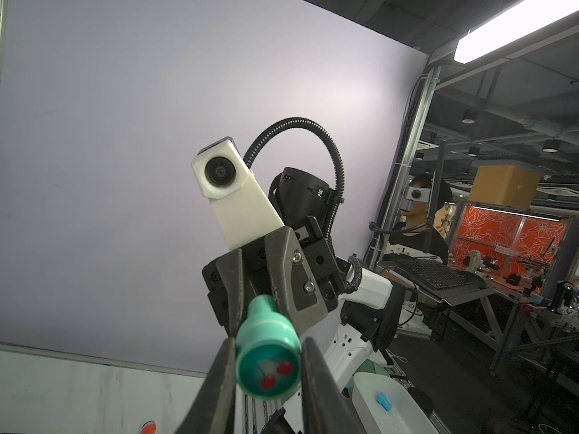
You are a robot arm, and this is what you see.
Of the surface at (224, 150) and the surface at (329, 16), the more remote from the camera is the surface at (329, 16).
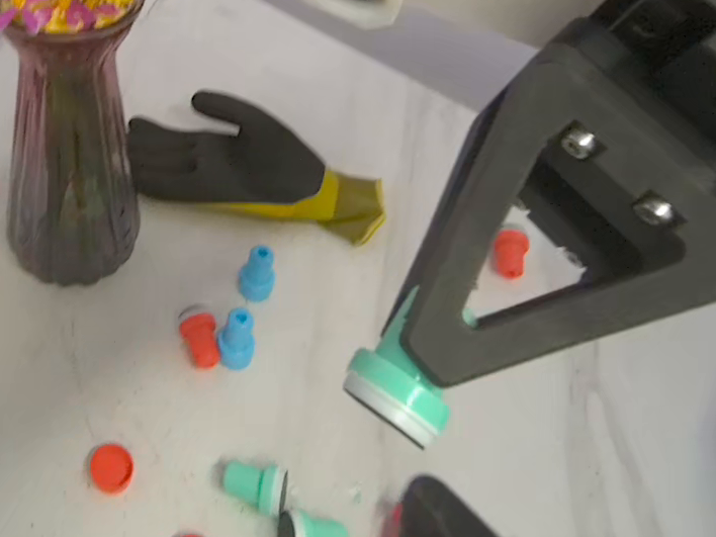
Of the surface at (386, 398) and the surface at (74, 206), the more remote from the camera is the surface at (74, 206).
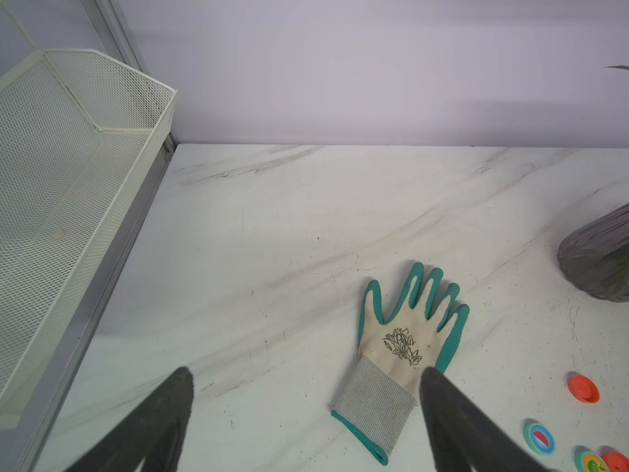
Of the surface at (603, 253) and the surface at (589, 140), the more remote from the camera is the surface at (589, 140).
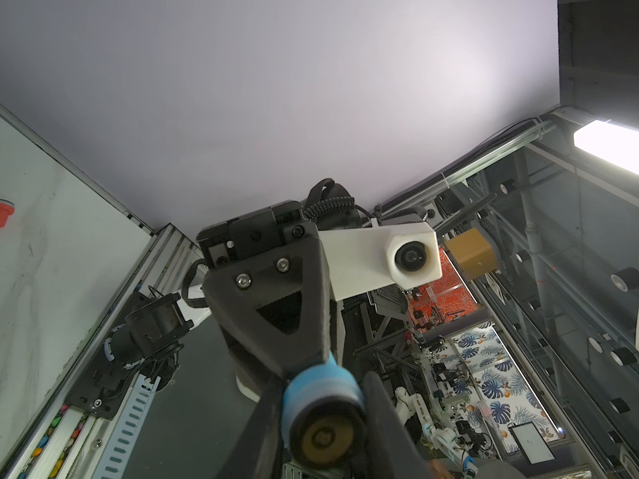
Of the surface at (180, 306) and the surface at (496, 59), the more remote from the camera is the surface at (496, 59).
